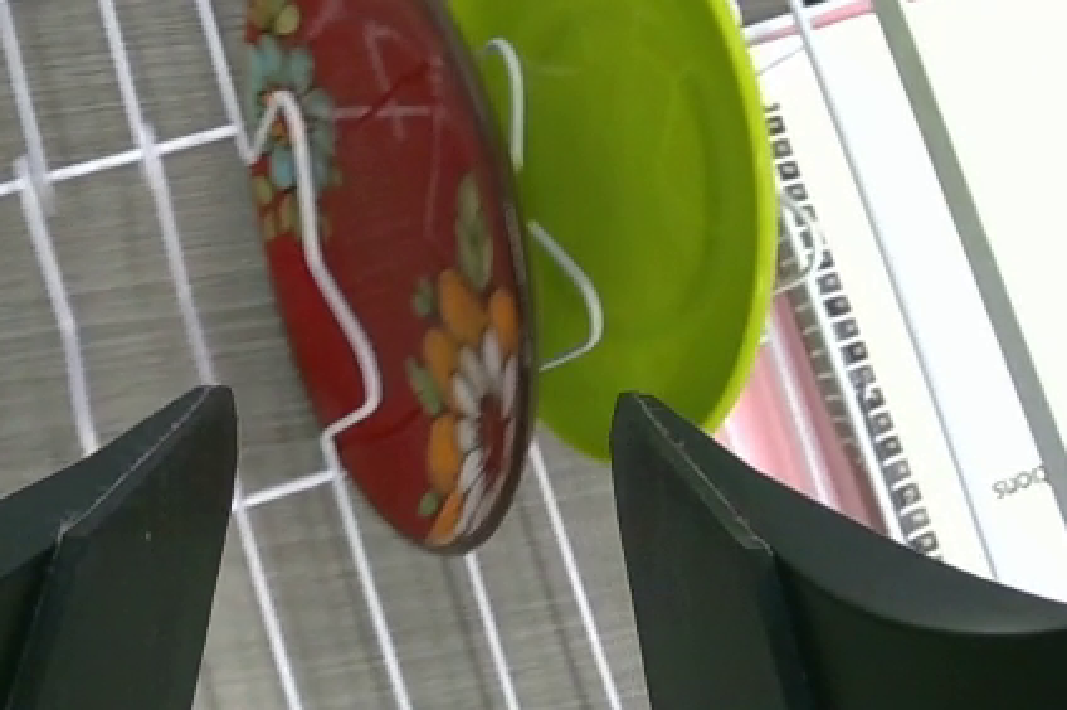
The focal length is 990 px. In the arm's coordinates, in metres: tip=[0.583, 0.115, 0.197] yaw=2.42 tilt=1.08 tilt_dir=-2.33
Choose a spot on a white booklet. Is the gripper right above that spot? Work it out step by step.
White booklet: at (1038, 247)
Where the gripper would land: (395, 449)
Offset right in the picture ≈ 0.214 m
Offset up in the picture ≈ 0.071 m
Picture right, in the arm's axes = (cos(yaw), sin(yaw)) = (cos(2.42), sin(2.42)) = (-0.751, 0.661)
Picture up, in the arm's axes = (-sin(yaw), cos(yaw)) = (-0.661, -0.751)
Move = offset right × picture right + offset up × picture up = 0.214 × (-0.751, 0.661) + 0.071 × (-0.661, -0.751) = (-0.208, 0.088) m
Goal = tip + move = (0.583, 0.115) + (-0.208, 0.088) = (0.375, 0.203) m
Distance to move = √((-0.208)² + 0.088²) = 0.226 m
Lined up (within 0.02 m)? 0.226 ≥ 0.02, so no
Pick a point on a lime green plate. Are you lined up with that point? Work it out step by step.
Lime green plate: at (635, 172)
Where the gripper would land: (395, 449)
Offset right in the picture ≈ 0.054 m
Offset up in the picture ≈ 0.062 m
Picture right, in the arm's axes = (cos(yaw), sin(yaw)) = (cos(2.42), sin(2.42)) = (-0.751, 0.661)
Picture up, in the arm's axes = (-sin(yaw), cos(yaw)) = (-0.661, -0.751)
Move = offset right × picture right + offset up × picture up = 0.054 × (-0.751, 0.661) + 0.062 × (-0.661, -0.751) = (-0.082, -0.011) m
Goal = tip + move = (0.583, 0.115) + (-0.082, -0.011) = (0.501, 0.104) m
Distance to move = √((-0.082)² + (-0.011)²) = 0.083 m
Lined up (within 0.02 m)? 0.083 ≥ 0.02, so no
